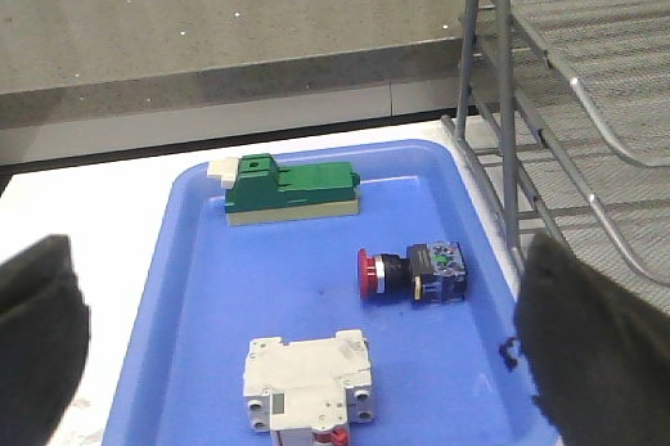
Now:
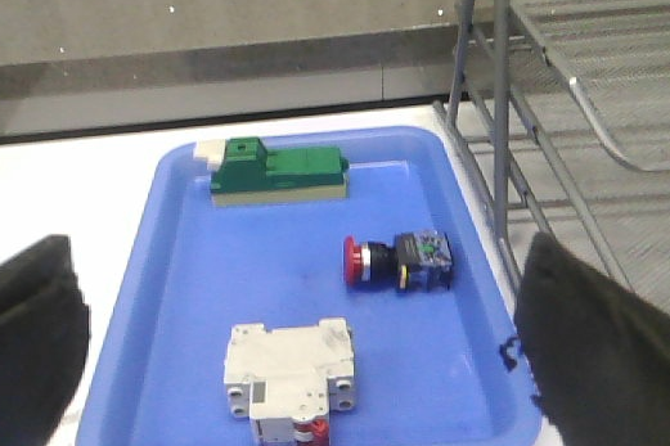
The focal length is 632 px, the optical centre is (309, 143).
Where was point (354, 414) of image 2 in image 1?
[373, 425]
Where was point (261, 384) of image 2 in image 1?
[280, 396]
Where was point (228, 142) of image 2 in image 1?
[240, 159]
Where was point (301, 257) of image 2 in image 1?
[316, 271]
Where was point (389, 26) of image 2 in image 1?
[395, 42]
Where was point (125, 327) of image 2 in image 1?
[145, 344]
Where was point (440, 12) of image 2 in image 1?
[445, 26]
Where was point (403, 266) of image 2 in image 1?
[417, 277]
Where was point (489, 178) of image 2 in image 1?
[499, 188]
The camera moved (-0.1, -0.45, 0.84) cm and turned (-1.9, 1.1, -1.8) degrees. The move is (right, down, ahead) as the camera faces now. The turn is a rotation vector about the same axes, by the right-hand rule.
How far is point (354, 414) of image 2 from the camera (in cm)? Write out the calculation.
Match in image 1: (373, 425)
Lens distortion: small
With the camera's turn undone = (373, 425) rotated by (1.9, -1.1, 1.8) degrees = (352, 401)
Shift in y = 401 - 414 = -13 px
Pixels from centre = 401 - 143 = 258 px
Depth = (focal length · move down - pixels from centre · move ahead) / shift = (632 · (-0.45) - 258 · 0.84) / (-13) = (-284.4 - 216.72) / (-13) = -501.12 / (-13) = 38.5 cm
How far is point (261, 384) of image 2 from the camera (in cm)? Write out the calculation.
Match in image 1: (280, 396)
Lens distortion: small
With the camera's turn undone = (280, 396) rotated by (1.9, -1.1, 1.8) degrees = (261, 371)
Shift in y = 371 - 384 = -13 px
Pixels from centre = 371 - 143 = 228 px
Depth = (focal length · move down - pixels from centre · move ahead) / shift = (632 · (-0.45) - 228 · 0.84) / (-13) = (-284.4 - 191.52) / (-13) = -475.92 / (-13) = 36.6 cm
